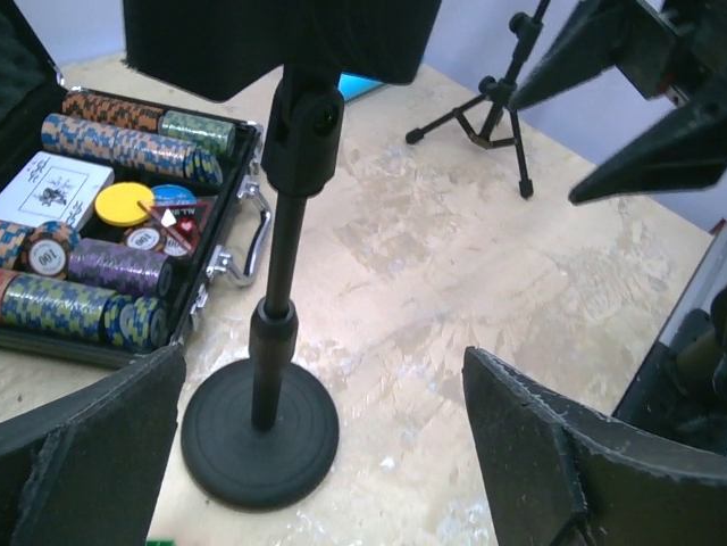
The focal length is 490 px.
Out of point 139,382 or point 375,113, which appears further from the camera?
point 375,113

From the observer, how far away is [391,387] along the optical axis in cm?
39.0

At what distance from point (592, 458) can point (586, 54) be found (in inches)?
12.52

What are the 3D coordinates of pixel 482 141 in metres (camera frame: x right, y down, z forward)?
(0.149, -0.165, 0.621)

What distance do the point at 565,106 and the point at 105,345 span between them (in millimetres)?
642

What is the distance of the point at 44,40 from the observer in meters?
0.574

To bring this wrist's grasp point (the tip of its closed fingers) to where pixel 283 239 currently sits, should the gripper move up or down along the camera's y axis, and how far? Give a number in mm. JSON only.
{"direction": "up", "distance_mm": 39}

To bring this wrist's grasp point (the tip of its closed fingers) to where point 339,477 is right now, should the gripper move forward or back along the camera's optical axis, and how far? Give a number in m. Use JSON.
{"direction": "forward", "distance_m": 0.188}

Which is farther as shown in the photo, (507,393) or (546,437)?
(507,393)

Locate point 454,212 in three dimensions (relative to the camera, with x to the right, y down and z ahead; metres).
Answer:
(0.101, -0.067, 0.547)

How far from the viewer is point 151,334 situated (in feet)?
1.115

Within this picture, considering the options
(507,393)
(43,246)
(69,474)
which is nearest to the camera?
(69,474)

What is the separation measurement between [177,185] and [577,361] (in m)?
0.405

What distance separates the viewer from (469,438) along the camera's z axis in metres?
0.375

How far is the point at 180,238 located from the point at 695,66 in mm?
383

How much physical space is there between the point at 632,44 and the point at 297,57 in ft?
0.904

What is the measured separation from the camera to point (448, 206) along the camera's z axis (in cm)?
55.0

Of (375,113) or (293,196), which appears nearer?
(293,196)

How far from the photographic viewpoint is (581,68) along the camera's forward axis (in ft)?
1.076

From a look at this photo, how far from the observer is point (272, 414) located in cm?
31.6

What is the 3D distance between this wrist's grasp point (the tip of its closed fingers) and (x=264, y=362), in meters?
0.119

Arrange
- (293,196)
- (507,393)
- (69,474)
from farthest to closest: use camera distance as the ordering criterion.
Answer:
(293,196)
(507,393)
(69,474)

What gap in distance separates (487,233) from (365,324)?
19.4 centimetres

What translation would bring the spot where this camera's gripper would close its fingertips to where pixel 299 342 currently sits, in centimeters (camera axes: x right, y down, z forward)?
(-4.1, 3.2, 25.1)

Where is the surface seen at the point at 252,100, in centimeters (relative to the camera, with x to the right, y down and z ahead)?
(-14.1, -21.7, 61.3)

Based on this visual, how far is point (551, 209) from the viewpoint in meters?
0.586

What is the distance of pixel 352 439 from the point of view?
35.6 centimetres
